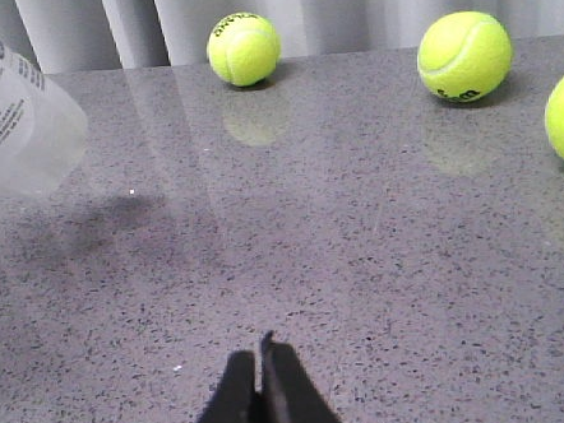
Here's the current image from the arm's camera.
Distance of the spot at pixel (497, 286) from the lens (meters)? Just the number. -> 0.326
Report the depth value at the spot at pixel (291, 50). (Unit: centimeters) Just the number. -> 66.3
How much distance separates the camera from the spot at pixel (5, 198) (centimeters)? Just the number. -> 49.3
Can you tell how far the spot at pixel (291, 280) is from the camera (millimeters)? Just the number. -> 353
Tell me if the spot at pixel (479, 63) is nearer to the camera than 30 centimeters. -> No.
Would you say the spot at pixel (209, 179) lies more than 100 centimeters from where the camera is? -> No.
